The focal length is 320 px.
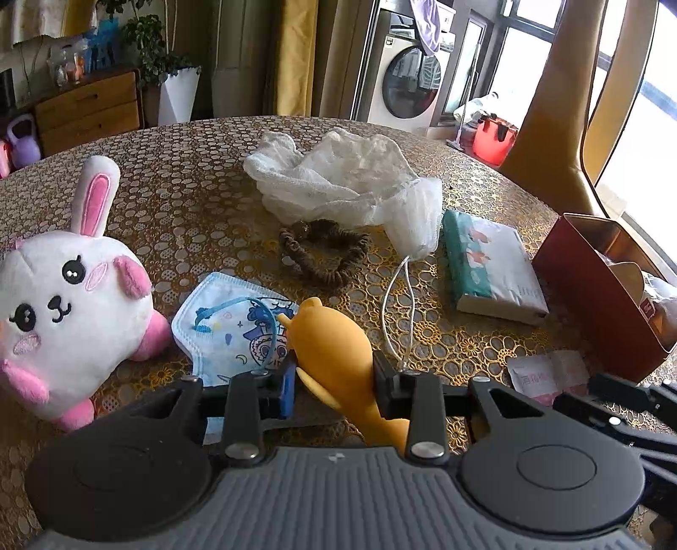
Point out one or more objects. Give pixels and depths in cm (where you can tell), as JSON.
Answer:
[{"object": "tissue pack", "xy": [491, 267], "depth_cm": 23.0}, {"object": "white face mask", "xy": [413, 220], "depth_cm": 25.2}, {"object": "crumpled white mesh bag", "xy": [343, 178]}, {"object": "brown scrunchie", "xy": [324, 254], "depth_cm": 23.3}, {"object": "orange squishy toy", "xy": [334, 351], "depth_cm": 12.2}, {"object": "patterned tabletop", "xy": [203, 178], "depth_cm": 29.3}]

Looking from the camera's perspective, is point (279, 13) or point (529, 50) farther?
point (529, 50)

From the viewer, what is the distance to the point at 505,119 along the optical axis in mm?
1981

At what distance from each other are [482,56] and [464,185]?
7.759 ft

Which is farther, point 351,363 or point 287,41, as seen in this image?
point 287,41

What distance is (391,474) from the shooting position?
5.2cm

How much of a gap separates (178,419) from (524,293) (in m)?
0.241

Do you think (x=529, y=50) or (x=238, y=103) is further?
(x=529, y=50)

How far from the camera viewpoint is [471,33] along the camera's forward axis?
1569mm

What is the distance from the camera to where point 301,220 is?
0.805 feet

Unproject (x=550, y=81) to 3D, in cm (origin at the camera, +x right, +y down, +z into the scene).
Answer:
(48.8, -45.3, 48.2)

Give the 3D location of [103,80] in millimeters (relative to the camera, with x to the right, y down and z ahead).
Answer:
(-977, -844, 850)

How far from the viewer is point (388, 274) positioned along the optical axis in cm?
23.3

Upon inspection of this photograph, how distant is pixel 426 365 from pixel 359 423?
0.082 m

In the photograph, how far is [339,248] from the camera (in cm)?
24.0

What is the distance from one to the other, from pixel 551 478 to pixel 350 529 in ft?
0.130

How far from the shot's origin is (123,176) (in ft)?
0.929

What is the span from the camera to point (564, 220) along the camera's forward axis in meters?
0.243
